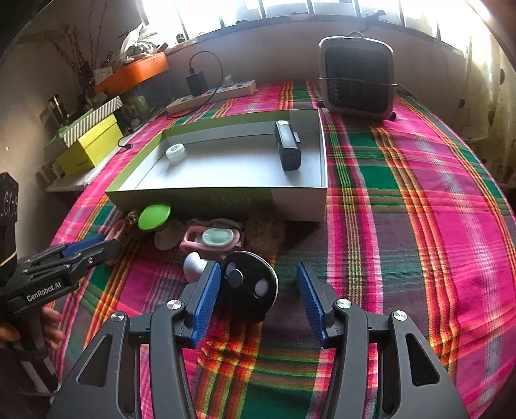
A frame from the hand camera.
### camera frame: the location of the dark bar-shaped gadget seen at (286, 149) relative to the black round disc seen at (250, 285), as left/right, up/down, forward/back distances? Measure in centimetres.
3.2 to the right, then 10.0 up, then 7.0 forward

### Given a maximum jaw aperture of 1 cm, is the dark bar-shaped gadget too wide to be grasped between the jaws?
Yes

